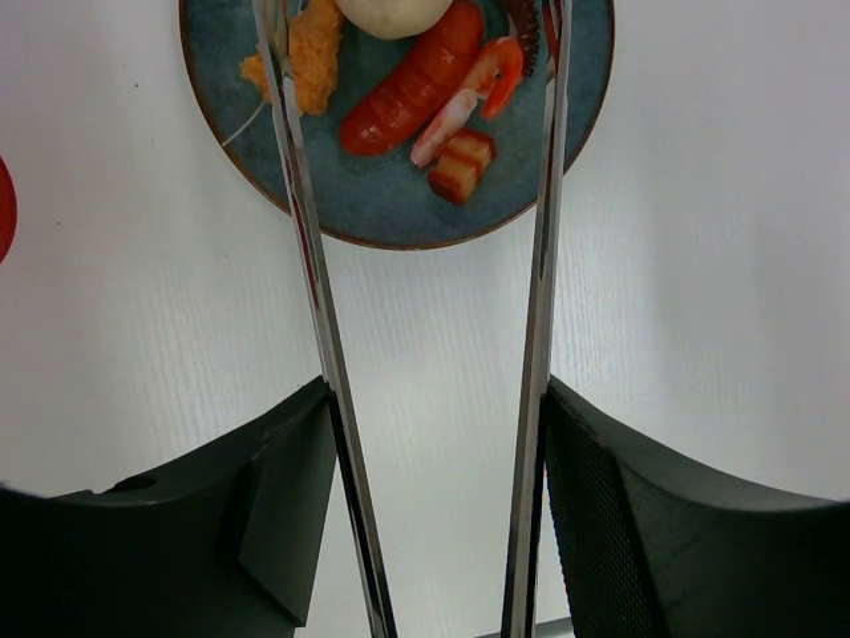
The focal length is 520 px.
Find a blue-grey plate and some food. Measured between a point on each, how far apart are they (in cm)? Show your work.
Blue-grey plate: pixel (376, 202), depth ≈ 27.1 cm
Food: pixel (408, 96), depth ≈ 24.6 cm
Gap across the image ≈ 4.9 cm
Depth gap = 27.1 - 24.6 = 2.5 cm
Distance = sqrt(gap across the image^2 + depth gap^2) = sqrt(4.9^2 + 2.5^2) = 5.5 cm
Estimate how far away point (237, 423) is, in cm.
30.1
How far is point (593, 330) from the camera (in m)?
0.313
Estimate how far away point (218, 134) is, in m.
0.250
